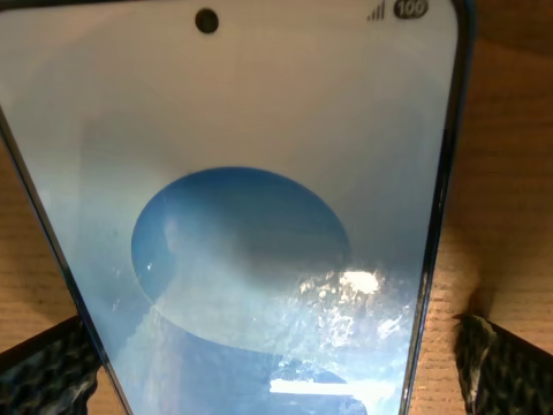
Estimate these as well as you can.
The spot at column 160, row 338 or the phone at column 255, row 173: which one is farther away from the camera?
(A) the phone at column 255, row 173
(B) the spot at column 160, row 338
B
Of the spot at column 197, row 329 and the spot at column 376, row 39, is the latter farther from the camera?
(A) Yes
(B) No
B
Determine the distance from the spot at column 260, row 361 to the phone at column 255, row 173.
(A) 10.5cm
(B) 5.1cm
B
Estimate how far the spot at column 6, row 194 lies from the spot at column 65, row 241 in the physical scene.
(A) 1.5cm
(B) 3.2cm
A
